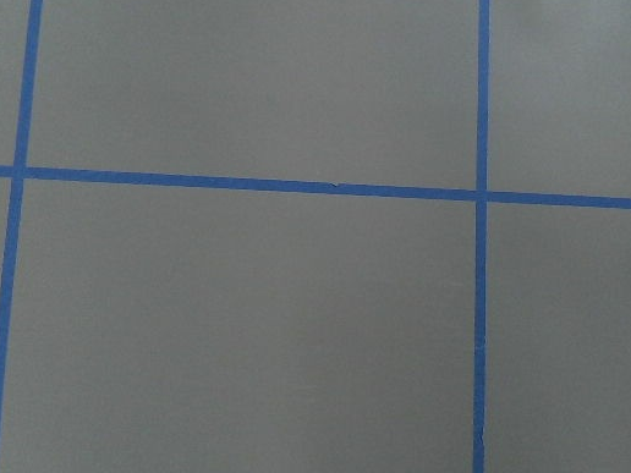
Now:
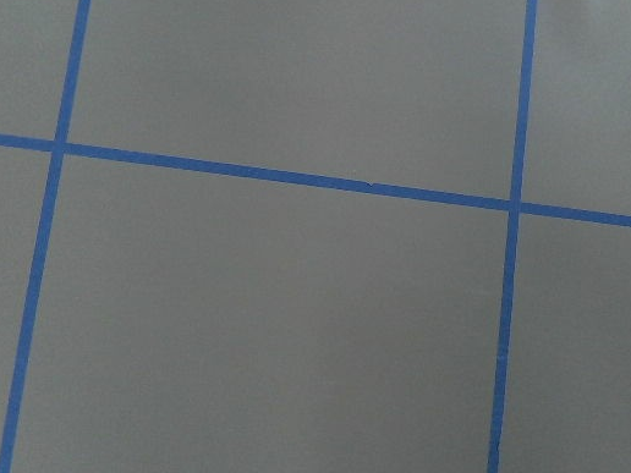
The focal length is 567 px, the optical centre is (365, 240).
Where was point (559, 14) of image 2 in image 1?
[512, 0]
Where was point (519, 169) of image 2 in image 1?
[483, 158]
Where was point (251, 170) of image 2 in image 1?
[214, 180]
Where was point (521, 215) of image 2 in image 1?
[488, 204]
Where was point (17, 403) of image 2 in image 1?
out of view
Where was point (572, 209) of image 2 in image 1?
[540, 194]
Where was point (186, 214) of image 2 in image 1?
[152, 229]
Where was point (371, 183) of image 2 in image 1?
[336, 184]
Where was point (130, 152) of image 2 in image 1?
[91, 171]
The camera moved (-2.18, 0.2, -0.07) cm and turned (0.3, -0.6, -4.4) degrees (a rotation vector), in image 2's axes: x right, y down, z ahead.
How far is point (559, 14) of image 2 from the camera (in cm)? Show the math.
Match in image 1: (512, 0)
Lens distortion: small
Without the rotation = (512, 0) rotated by (-0.3, 0.6, 4.4) degrees = (536, 15)
Shift in x = 536 - 559 = -23 px
Pixels from centre = 536 - 365 = 171 px
Depth = (focal length * move right - pixels from centre * move ahead) / shift = (567 * (-2.18) - 171 * (-0.07)) / (-23) = (-1236.06 - (-11.97)) / (-23) = -1224.09 / (-23) = 53.2 cm
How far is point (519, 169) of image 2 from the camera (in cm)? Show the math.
Match in image 1: (483, 158)
Lens distortion: small
Without the rotation = (483, 158) rotated by (-0.3, 0.6, 4.4) degrees = (495, 170)
Shift in x = 495 - 519 = -24 px
Pixels from centre = 495 - 365 = 130 px
Depth = (focal length * move right - pixels from centre * move ahead) / shift = (567 * (-2.18) - 130 * (-0.07)) / (-24) = (-1236.06 - (-9.1)) / (-24) = -1226.96 / (-24) = 51.1 cm
